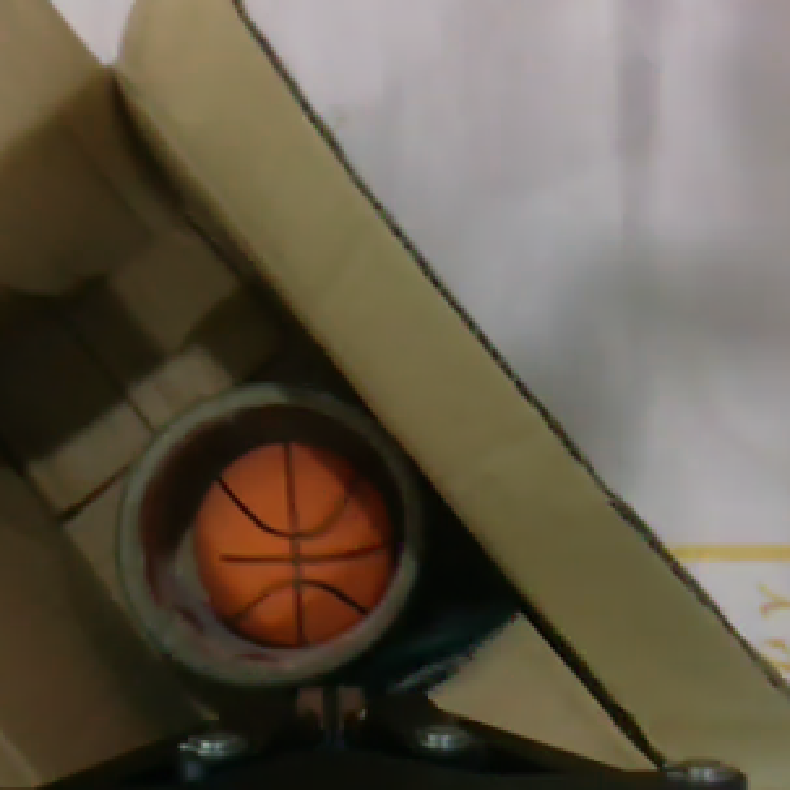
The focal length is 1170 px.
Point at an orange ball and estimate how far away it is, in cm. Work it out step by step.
Pixel: (295, 538)
Endpoints: (294, 444), (294, 645)
Apparent size = 645 - 444 = 201 px
Actual size ≈ 5.6 cm
Depth = focal length × actual size / apparent size = 1170 × 5.6 / 201 = 32.6 cm
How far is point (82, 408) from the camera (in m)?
0.377
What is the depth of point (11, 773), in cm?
24.1
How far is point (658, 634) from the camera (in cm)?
21.1
